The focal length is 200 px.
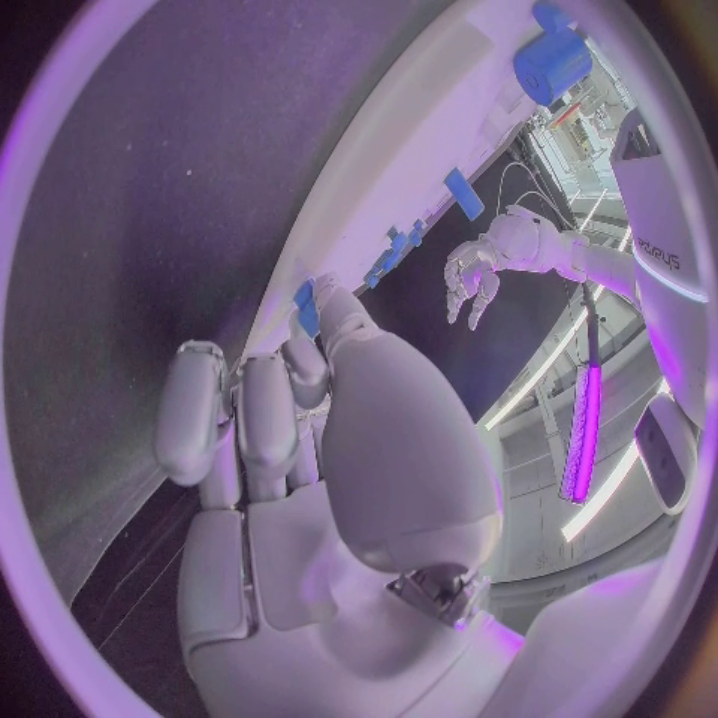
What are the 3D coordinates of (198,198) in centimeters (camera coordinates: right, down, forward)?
(-3.8, -3.2, 3.5)

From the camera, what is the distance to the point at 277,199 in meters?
0.060

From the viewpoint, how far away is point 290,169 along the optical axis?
0.175ft

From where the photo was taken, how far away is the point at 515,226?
29.4cm

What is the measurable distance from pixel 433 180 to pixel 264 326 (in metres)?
0.135

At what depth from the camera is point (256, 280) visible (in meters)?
0.086

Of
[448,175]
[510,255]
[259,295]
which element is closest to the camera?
[259,295]

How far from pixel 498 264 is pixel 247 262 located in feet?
1.473

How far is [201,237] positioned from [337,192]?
1.94 inches

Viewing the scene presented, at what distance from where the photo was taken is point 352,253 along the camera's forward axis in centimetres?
11.0

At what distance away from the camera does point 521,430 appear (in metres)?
2.504

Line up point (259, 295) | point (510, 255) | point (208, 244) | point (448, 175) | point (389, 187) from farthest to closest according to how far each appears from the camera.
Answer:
point (510, 255) → point (448, 175) → point (259, 295) → point (389, 187) → point (208, 244)

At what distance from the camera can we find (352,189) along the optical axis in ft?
0.212

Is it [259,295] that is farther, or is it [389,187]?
[259,295]

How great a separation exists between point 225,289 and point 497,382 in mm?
1646

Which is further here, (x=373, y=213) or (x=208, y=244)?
(x=373, y=213)

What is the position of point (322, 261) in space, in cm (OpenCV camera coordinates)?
(-1.3, -3.5, 8.5)

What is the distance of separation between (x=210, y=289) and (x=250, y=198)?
3.2 centimetres

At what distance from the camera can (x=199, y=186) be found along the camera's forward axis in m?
0.033

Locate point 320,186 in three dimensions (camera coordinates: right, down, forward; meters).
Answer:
(-0.012, -0.054, 0.067)

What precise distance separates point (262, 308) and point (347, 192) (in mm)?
70

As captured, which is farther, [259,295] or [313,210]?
[259,295]

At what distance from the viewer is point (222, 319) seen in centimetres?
8.3
